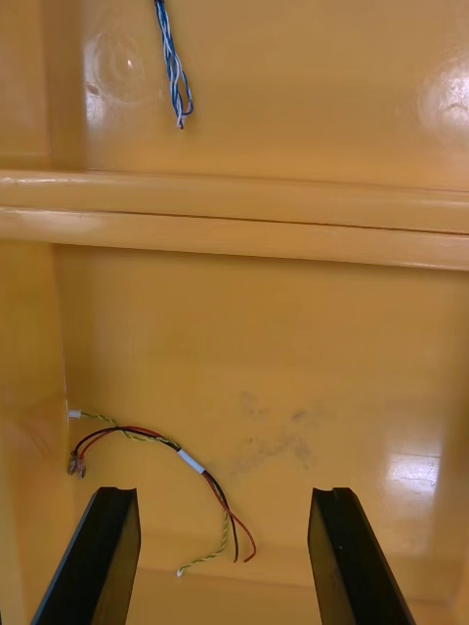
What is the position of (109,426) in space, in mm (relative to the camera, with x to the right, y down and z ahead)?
(-83, 81, 274)

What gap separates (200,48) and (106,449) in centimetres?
26.3

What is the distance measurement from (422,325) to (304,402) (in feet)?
0.292

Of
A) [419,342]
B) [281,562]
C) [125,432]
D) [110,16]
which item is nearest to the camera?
[110,16]

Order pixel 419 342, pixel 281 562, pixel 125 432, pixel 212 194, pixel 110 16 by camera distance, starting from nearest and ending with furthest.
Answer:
pixel 212 194 → pixel 110 16 → pixel 419 342 → pixel 125 432 → pixel 281 562

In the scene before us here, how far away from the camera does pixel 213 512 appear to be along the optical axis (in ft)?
0.950

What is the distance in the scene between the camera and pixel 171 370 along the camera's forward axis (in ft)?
0.846

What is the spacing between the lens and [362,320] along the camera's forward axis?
239 mm

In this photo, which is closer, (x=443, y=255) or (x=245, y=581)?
(x=443, y=255)

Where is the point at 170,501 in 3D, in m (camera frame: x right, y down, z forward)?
(-0.042, 0.143, 0.289)

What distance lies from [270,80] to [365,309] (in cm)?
14.1

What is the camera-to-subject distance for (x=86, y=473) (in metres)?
0.287

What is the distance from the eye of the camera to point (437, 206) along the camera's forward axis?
158mm

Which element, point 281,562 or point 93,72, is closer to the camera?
point 93,72

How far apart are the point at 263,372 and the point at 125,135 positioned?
0.544 ft

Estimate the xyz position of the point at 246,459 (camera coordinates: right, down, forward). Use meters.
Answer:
(0.015, 0.105, 0.274)

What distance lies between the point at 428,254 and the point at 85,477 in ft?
0.895

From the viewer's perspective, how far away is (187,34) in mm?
201

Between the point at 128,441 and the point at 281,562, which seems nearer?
the point at 128,441

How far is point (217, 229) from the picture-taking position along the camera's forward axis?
0.546ft

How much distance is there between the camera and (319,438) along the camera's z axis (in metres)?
0.265

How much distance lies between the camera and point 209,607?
0.293 m

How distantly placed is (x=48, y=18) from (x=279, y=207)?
0.168 m
